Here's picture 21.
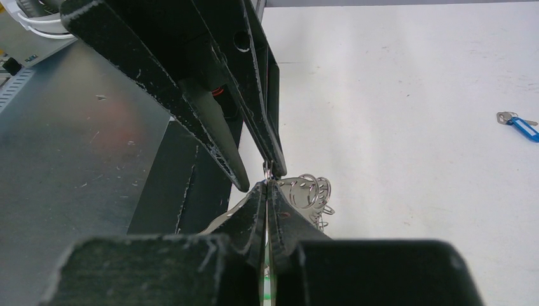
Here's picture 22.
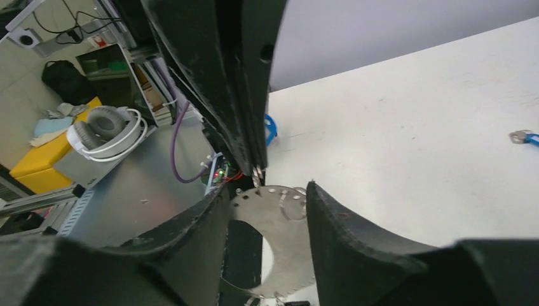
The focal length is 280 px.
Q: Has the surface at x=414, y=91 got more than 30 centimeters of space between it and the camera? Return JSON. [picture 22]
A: {"answer": true}
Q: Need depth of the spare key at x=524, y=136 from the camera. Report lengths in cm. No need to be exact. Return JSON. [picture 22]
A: {"answer_cm": 40}
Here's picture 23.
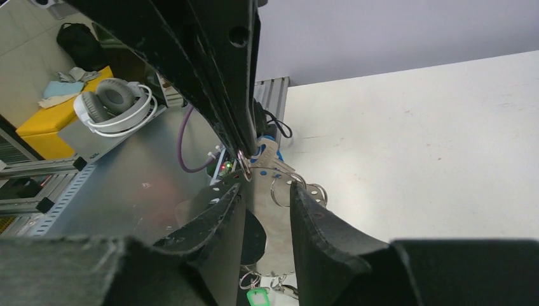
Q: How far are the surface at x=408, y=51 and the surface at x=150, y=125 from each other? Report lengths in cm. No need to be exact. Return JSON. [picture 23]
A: {"answer_cm": 69}
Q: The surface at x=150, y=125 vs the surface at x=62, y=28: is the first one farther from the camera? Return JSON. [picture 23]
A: {"answer": false}
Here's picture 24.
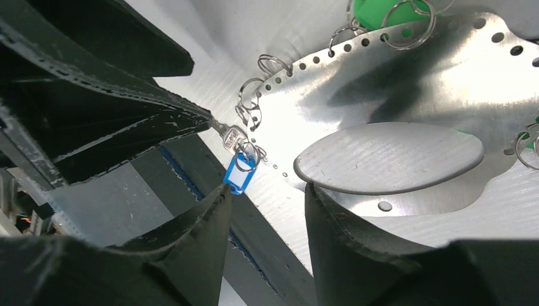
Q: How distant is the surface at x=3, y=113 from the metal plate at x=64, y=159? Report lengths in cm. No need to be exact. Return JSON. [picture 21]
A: {"answer_cm": 20}
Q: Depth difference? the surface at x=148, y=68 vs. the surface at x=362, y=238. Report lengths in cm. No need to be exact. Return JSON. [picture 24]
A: {"answer_cm": 10}
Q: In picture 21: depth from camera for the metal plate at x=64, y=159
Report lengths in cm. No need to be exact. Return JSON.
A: {"answer_cm": 43}
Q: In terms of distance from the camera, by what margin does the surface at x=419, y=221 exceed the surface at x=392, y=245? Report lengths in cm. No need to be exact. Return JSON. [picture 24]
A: {"answer_cm": 11}
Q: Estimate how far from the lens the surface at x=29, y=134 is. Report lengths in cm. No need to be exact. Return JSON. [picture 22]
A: {"answer_cm": 224}
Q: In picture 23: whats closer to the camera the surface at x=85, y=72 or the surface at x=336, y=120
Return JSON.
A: {"answer": "surface at x=336, y=120"}
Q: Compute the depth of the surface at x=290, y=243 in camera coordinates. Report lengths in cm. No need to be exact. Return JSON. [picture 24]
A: {"answer_cm": 25}
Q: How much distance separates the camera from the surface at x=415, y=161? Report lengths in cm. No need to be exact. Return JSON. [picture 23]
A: {"answer_cm": 45}
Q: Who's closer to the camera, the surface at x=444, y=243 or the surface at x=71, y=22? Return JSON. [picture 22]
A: {"answer": "surface at x=444, y=243"}
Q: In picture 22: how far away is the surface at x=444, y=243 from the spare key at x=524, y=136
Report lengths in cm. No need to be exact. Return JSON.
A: {"answer_cm": 22}
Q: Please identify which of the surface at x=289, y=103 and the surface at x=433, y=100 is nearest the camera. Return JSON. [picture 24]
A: {"answer": "surface at x=433, y=100"}
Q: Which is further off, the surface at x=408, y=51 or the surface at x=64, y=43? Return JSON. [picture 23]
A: {"answer": "surface at x=64, y=43"}
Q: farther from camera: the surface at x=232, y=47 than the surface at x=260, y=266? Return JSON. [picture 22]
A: {"answer": false}
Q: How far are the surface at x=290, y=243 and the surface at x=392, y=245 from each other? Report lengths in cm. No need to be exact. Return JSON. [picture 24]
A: {"answer_cm": 19}
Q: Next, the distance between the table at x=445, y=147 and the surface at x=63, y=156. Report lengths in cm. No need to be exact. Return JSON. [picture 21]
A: {"answer_cm": 59}
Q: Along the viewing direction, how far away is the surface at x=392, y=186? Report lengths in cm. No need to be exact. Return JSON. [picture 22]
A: {"answer_cm": 42}
